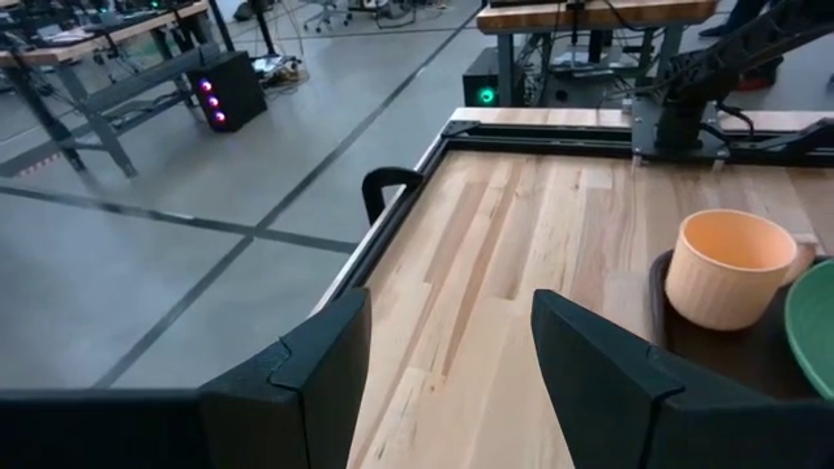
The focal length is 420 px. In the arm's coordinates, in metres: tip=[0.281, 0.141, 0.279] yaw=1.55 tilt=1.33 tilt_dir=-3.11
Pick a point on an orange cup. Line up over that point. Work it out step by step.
Orange cup: at (739, 255)
Going straight down, the gripper lands: below the image
Gap right in the image ~ 0.262 m
Gap up in the image ~ 0.245 m
Image right, in the arm's axes = (cos(yaw), sin(yaw)) = (cos(1.55), sin(1.55)) = (0.021, 1.000)
Image up, in the arm's axes = (-sin(yaw), cos(yaw)) = (-1.000, 0.021)
Move = gap right * image right + gap up * image up = 0.262 * (0.021, 1.000) + 0.245 * (-1.000, 0.021) = (-0.239, 0.267) m
Goal = tip + move = (0.281, 0.141) + (-0.239, 0.267) = (0.042, 0.408) m
Length of the move = sqrt((-0.239)**2 + 0.267**2) = 0.358 m
Lined up before the move (within 0.02 m)? 0.358 >= 0.02, so no
